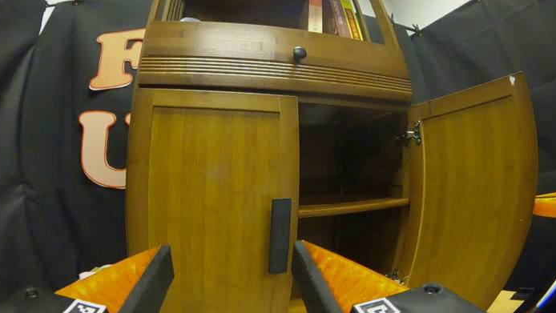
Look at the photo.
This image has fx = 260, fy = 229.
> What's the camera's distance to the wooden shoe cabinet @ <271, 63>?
around 43.0 centimeters
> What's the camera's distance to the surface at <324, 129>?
around 82.3 centimeters
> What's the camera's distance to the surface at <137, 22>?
around 81.9 centimeters
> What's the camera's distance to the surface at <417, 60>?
around 122.2 centimeters
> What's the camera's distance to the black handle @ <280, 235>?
around 38.6 centimeters
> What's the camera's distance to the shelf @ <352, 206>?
around 49.5 centimeters
